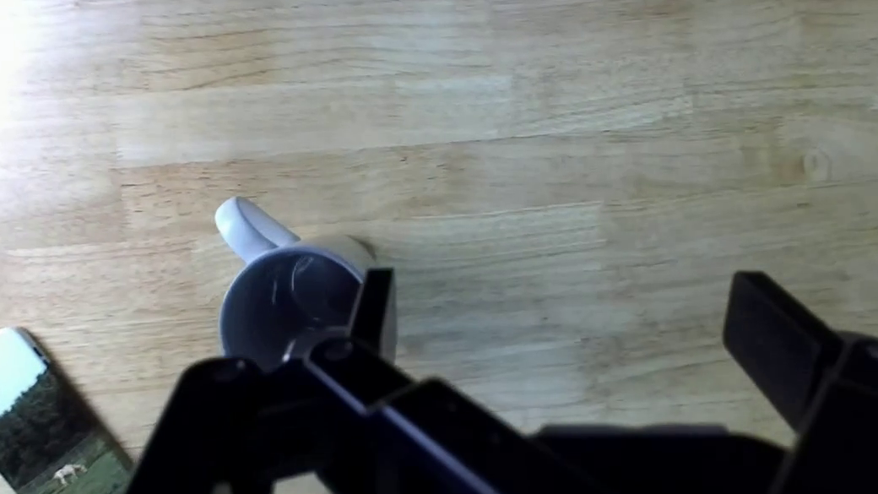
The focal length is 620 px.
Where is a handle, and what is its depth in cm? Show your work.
Pixel: (252, 234)
Edges: (217, 208), (272, 249)
Size in pixels = sqrt((272 - 217)**2 + (249 - 208)**2) = 69 px
Physical size ~ 3.8 cm
Distance = focal length * physical size / size in pixels = 620 * 3.8 / 69 = 34.1 cm
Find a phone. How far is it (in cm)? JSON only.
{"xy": [16, 407], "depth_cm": 44.0}
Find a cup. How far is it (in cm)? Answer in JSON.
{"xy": [289, 299], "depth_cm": 43.6}
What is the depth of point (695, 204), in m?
0.463
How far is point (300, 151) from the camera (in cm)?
44.3
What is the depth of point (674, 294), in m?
0.469
